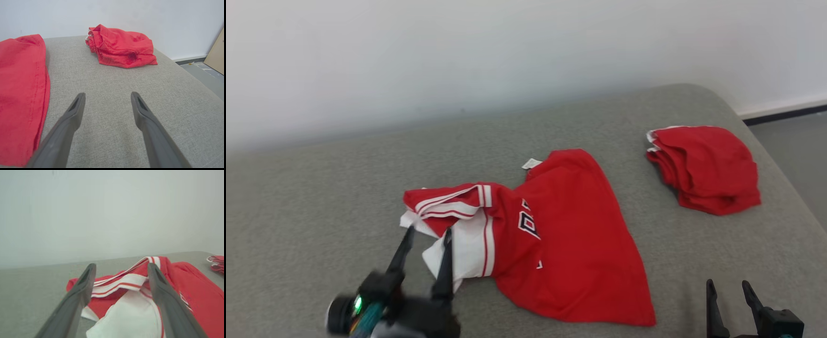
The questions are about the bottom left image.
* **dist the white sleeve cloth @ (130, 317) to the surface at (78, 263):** 26.2 cm.
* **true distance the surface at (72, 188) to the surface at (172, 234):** 50.8 cm.
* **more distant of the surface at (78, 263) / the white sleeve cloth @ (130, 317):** The surface at (78, 263).
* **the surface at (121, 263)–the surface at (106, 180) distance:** 30.8 cm.
